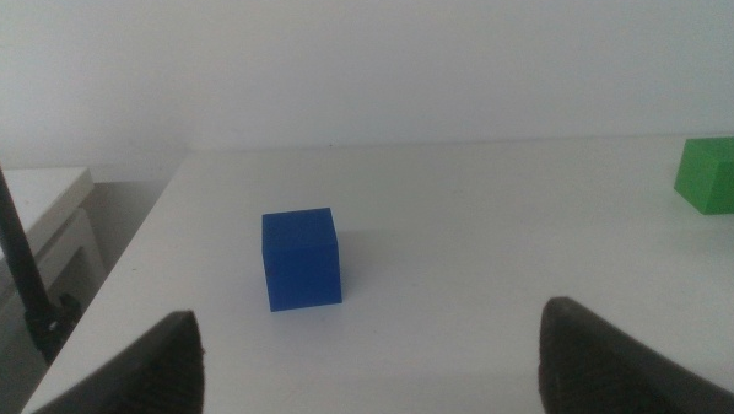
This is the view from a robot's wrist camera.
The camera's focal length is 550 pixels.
Prompt: Please report the distance between the lens and the spot at (309, 76). Tell me briefly.
Response: The camera is 603 millimeters from the spot at (309, 76).

Prompt: What distance separates the green cube seen at (714, 176) from the dark stand pole seen at (10, 247)? Tell me briefly.
Response: Roughly 568 millimeters in a straight line.

Prompt: At what distance from the camera does the green cube seen at (714, 176) appear? Tell me briefly.
Response: It's 457 millimeters away.

Prompt: hey which is further back, the spot at (57, 105) or the spot at (540, 259)
Tell me briefly.
Response: The spot at (57, 105) is more distant.

